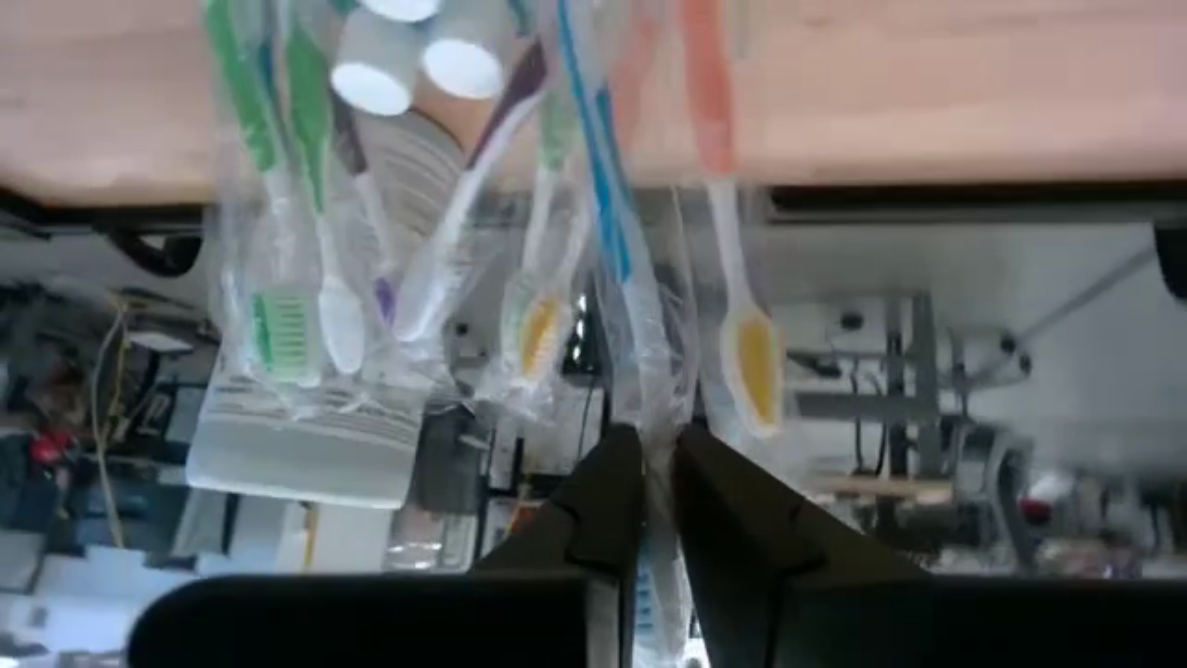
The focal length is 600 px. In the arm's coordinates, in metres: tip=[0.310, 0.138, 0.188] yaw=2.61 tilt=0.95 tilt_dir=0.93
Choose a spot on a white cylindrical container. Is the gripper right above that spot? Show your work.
White cylindrical container: at (373, 77)
Spot straight below the gripper: above the image
Offset right in the image ≈ -0.089 m
Offset up in the image ≈ -0.029 m
Image right, in the arm's axes = (cos(yaw), sin(yaw)) = (cos(2.61), sin(2.61)) = (-0.862, 0.507)
Image up, in the arm's axes = (-sin(yaw), cos(yaw)) = (-0.507, -0.862)
Move = offset right · image right + offset up · image up = -0.089 · (-0.862, 0.507) + (-0.029) · (-0.507, -0.862) = (0.091, -0.020) m
Target = tip + move = (0.310, 0.138) + (0.091, -0.020) = (0.401, 0.118) m
Length of the move = √(0.091² + (-0.020)²) = 0.093 m
Lined up (within 0.02 m)? 0.093 ≥ 0.02, so no
